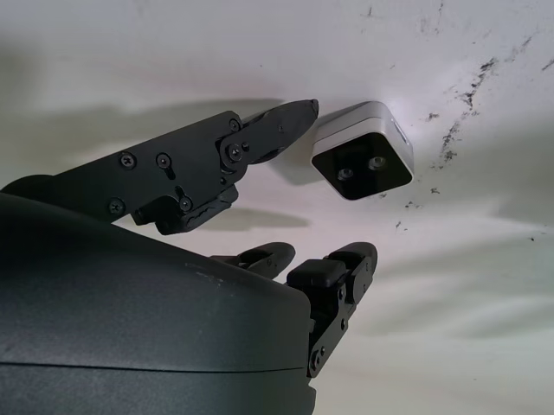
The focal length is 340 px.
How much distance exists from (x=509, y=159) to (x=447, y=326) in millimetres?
259

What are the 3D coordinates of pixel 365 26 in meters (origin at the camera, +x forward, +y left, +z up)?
(0.136, -0.033, 0.073)

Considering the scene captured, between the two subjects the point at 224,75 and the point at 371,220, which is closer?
the point at 224,75

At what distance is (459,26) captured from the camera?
12.9cm

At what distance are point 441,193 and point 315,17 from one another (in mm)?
126

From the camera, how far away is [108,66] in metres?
0.177

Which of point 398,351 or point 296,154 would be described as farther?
point 398,351

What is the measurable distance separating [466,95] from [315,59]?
0.227ft

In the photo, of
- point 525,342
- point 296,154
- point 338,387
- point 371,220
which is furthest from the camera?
point 338,387

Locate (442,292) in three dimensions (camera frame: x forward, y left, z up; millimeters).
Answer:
(310, -145, -77)

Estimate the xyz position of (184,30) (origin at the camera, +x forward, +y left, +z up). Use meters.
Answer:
(0.153, 0.045, 0.081)

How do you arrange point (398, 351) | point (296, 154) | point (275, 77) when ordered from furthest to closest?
point (398, 351), point (296, 154), point (275, 77)

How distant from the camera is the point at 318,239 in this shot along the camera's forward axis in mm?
275

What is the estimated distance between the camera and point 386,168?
0.550 feet

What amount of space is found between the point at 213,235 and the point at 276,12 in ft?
0.663

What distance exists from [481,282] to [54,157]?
35.0cm

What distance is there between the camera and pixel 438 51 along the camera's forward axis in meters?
0.138

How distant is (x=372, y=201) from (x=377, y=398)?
0.728 meters

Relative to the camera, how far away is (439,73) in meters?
0.145

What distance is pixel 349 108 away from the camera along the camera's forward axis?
169mm

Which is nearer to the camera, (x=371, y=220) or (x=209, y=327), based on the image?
(x=209, y=327)

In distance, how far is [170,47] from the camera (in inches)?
6.37

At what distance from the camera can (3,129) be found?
0.765 feet
